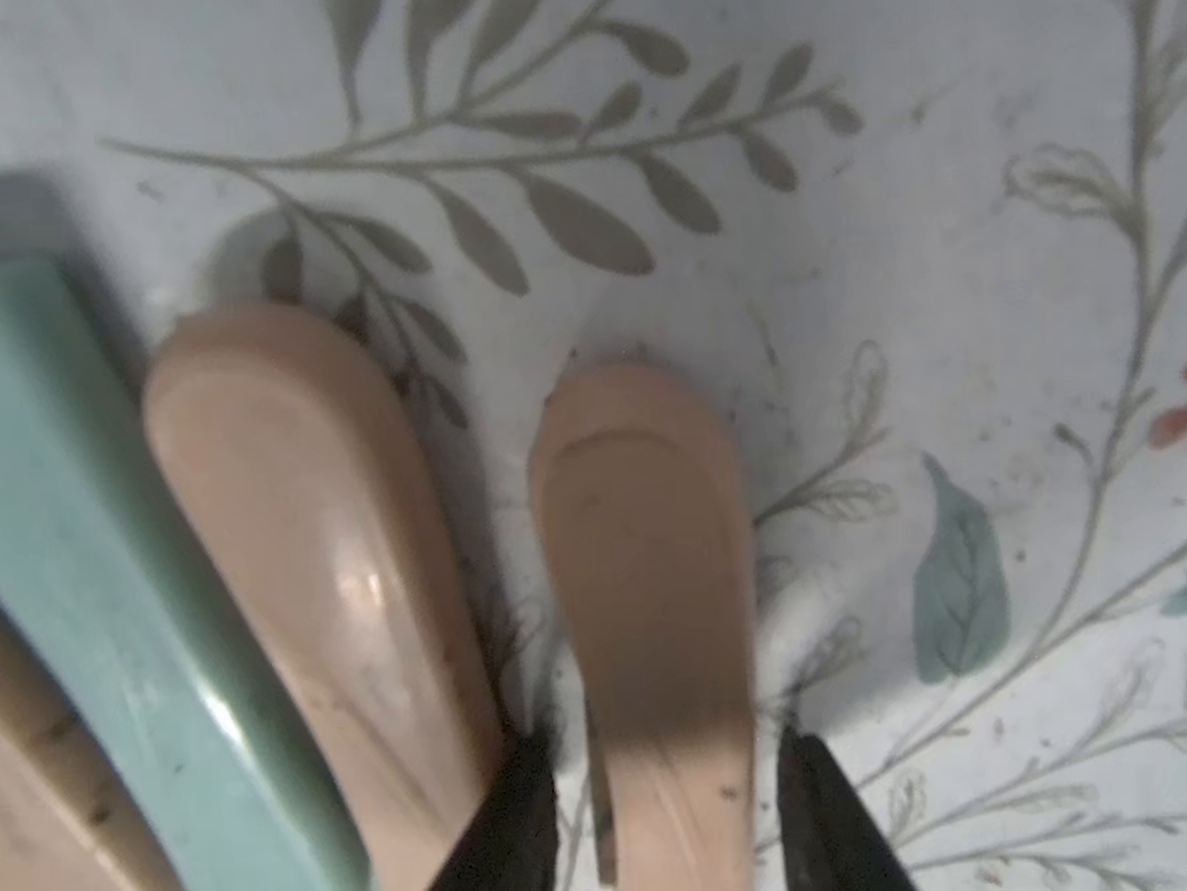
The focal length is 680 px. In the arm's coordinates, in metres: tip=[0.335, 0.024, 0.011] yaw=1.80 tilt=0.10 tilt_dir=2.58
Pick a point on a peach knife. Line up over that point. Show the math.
Peach knife: pixel (653, 583)
Going straight down, the gripper lands at: (683, 777)
Offset right in the image ~ -0.004 m
Offset up in the image ~ 0.039 m
Image right, in the arm's axes = (cos(yaw), sin(yaw)) = (cos(1.80), sin(1.80)) = (-0.227, 0.974)
Image up, in the arm's axes = (-sin(yaw), cos(yaw)) = (-0.974, -0.227)
Move = offset right * image right + offset up * image up = -0.004 * (-0.227, 0.974) + 0.039 * (-0.974, -0.227) = (-0.037, -0.013) m
Goal = tip + move = (0.335, 0.024) + (-0.037, -0.013) = (0.298, 0.011) m
Length of the move = sqrt((-0.037)**2 + (-0.013)**2) = 0.039 m
Lined up before the move (within 0.02 m)? 0.039 >= 0.02, so no
